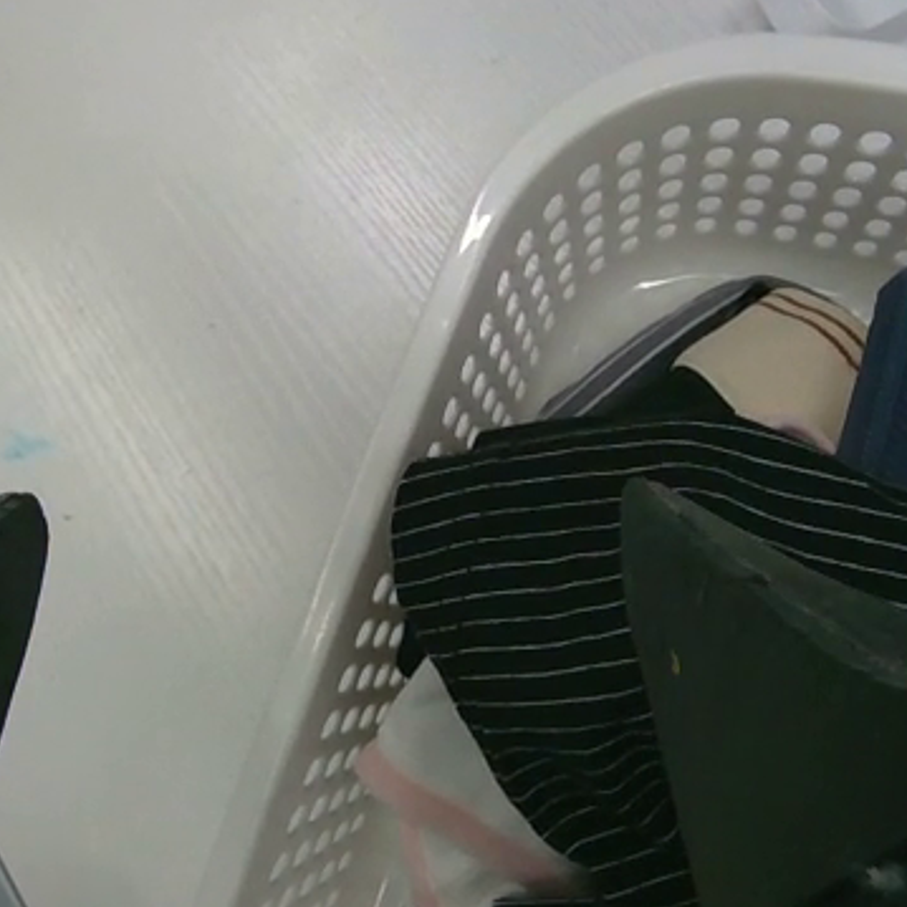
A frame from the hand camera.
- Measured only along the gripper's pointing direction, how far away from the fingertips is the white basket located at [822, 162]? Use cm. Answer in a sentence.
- The forward offset of the white basket from the gripper's fingertips along the gripper's axis is 12.3 centimetres.
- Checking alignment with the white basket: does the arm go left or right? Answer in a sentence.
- To reach the white basket, the hand has to go right.
